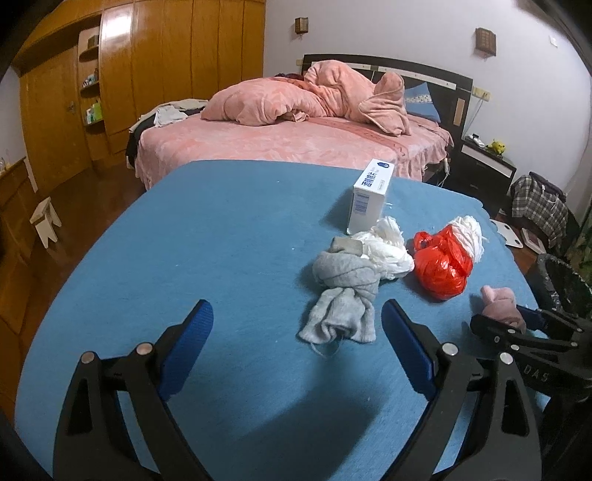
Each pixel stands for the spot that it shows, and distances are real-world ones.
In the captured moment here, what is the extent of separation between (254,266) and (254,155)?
411mm

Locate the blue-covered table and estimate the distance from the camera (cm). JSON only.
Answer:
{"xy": [222, 240], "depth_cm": 22.1}

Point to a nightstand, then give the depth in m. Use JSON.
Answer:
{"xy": [484, 166], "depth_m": 1.193}

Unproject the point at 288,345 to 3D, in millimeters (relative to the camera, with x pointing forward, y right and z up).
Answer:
(142, -6, -69)

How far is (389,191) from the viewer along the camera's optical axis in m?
0.324

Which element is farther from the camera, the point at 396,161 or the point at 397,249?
the point at 396,161

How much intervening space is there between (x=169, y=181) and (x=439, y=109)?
6.963ft

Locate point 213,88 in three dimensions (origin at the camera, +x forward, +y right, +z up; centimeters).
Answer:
(237.3, -112.2, 205.7)

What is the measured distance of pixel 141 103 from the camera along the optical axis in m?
1.784

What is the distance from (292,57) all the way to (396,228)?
3216mm

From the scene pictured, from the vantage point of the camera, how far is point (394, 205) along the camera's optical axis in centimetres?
29.0

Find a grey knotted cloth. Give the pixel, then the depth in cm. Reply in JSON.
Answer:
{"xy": [344, 292], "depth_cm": 14.6}

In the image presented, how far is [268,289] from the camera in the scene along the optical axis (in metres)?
0.178

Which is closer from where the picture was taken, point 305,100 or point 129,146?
point 305,100

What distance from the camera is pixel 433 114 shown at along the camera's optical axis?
53.89 inches

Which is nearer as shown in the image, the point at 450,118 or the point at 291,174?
the point at 291,174

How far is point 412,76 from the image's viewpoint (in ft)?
4.797

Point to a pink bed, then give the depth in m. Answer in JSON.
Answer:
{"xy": [296, 137], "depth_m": 0.691}

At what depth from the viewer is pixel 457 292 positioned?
15.4 centimetres

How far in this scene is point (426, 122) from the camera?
1.361m

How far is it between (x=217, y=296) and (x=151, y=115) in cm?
150.4
